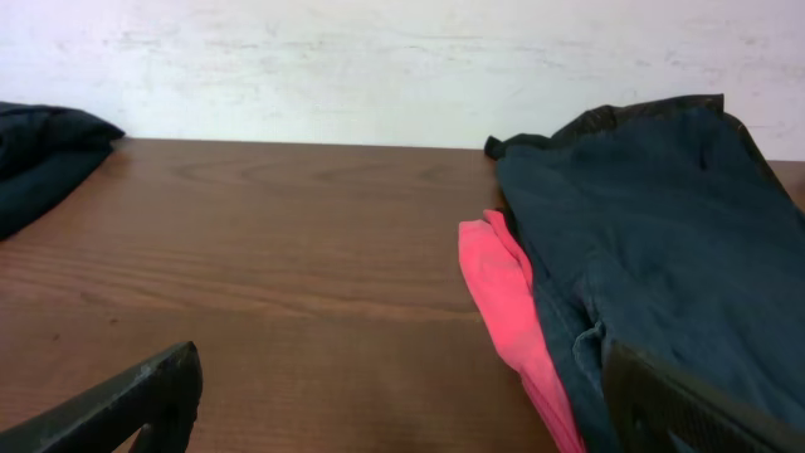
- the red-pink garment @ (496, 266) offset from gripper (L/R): right 8.6 centimetres
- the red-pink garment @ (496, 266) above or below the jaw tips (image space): above
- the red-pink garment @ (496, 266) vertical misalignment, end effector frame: down 11.6 centimetres
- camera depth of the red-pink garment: 37.0 centimetres
